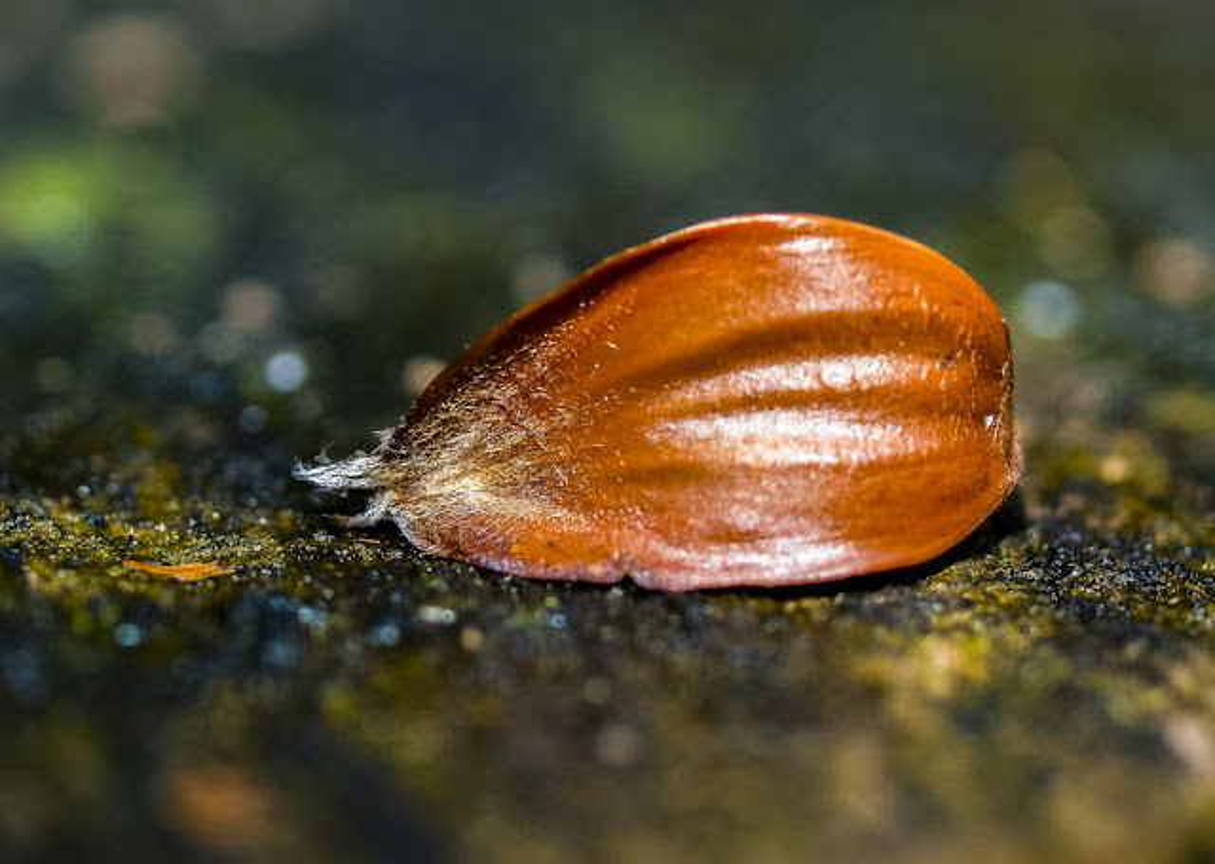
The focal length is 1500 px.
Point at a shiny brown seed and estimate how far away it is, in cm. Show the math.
Pixel: (714, 414)
Opposite edges: (304, 477), (1010, 369)
Size in the image = √((1010 − 304)² + (477 − 369)²) = 714 px
Real size ≈ 1.6 cm
Distance from the camera = focal length × real size ÷ size in the image = 1500 × 1.6 ÷ 714 = 3.4 cm
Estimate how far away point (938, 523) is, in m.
0.033
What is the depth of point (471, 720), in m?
0.029
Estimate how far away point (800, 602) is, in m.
0.033
